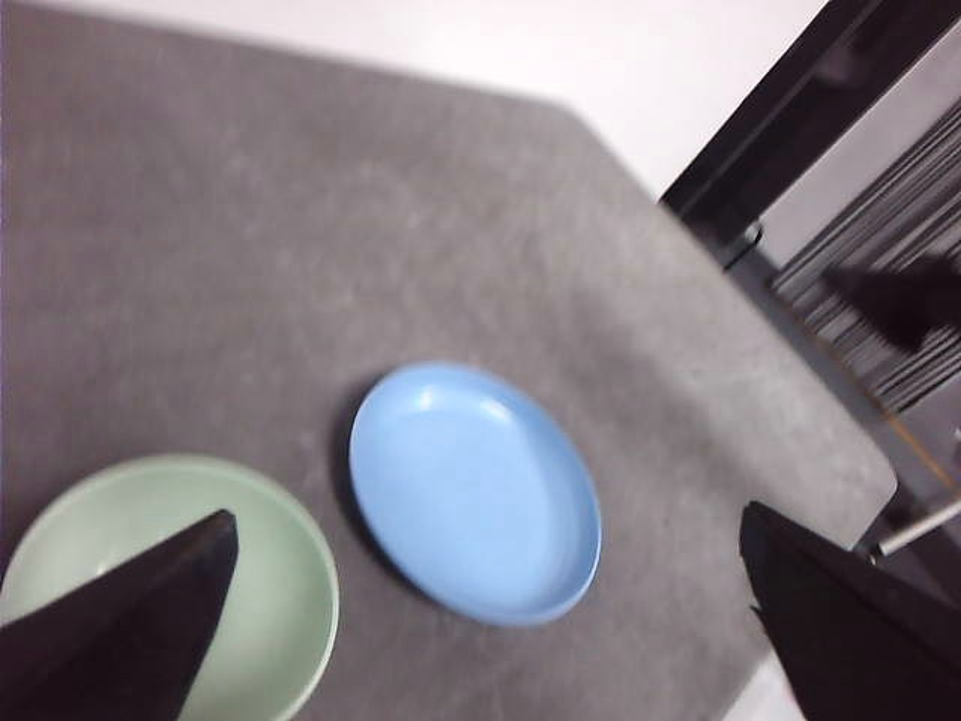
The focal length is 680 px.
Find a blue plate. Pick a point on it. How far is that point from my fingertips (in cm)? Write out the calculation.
Where the fingertips would meet: pixel (497, 525), depth ≈ 12.3 cm
Blue plate: pixel (475, 491), depth ≈ 49.4 cm
Ahead = object depth - fingertip depth = 49.4 - 12.3 = 37.1 cm
Right of the fingertips ≈ -1.3 cm
Down from the fingertips ≈ 6.5 cm
Total distance = √(ahead² + right² + down²) = √(37.1² + (-1.3)² + 6.5²) = 37.7 cm
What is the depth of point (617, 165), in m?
1.112
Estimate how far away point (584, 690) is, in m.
0.442
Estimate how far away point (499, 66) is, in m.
1.007
